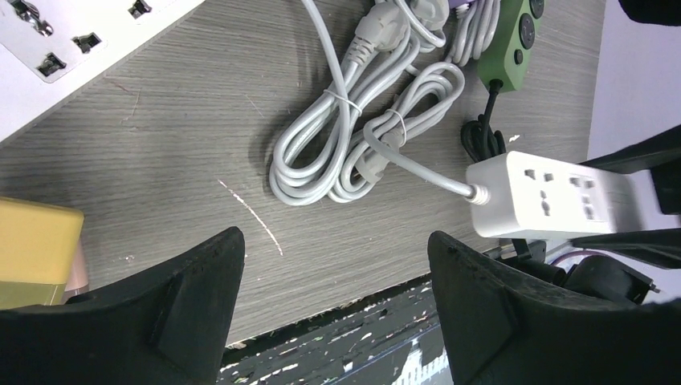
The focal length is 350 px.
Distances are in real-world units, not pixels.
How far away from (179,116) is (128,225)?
0.242 feet

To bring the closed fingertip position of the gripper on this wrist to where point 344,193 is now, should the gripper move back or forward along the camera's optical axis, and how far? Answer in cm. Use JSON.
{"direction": "forward", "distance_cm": 12.5}

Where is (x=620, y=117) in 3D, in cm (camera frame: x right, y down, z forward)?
(50.0, -13.8, 61.3)

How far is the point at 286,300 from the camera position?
11.25 inches

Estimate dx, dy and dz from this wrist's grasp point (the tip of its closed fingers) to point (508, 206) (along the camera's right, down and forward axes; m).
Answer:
(0.100, -0.011, 0.051)

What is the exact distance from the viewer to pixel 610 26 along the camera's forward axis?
605mm

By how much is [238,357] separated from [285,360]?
43 mm

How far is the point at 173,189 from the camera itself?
222mm

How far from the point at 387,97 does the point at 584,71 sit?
467 millimetres

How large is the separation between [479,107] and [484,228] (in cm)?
24.8

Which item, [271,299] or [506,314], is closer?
[506,314]

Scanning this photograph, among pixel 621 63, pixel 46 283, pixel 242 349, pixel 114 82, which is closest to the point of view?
pixel 46 283

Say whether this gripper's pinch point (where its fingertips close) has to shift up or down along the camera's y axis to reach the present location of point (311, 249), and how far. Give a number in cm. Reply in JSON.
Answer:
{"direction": "down", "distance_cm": 2.8}

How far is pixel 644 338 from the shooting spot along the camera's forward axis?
47 mm

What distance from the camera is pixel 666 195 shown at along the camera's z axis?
0.266 meters

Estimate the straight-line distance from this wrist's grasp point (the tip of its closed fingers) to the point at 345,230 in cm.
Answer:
16.5

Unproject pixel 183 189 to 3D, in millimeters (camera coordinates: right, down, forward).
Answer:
(-102, -3, 226)

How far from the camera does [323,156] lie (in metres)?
0.259

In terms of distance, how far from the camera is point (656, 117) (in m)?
0.577

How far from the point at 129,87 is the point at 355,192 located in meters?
0.169

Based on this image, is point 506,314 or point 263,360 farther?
point 263,360

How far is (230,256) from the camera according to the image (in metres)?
0.130

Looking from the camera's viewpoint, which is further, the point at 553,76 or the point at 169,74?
the point at 553,76

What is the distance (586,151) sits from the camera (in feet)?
2.092

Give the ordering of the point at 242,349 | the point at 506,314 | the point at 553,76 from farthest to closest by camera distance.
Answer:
1. the point at 553,76
2. the point at 242,349
3. the point at 506,314

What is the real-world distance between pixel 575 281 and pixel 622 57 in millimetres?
442

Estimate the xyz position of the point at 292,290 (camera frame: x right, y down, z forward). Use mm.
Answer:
(-39, 80, 288)
